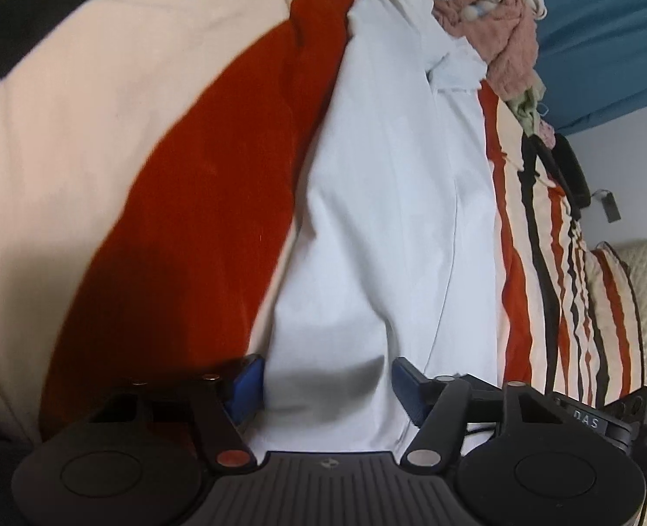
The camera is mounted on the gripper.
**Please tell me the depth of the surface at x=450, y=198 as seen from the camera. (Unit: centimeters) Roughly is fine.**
roughly 28 cm

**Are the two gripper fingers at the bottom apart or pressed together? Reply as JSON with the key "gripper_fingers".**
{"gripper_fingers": "apart"}

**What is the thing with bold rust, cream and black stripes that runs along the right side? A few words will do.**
Striped fabric

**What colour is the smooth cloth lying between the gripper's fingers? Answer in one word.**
White

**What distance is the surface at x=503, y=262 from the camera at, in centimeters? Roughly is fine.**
roughly 39 cm

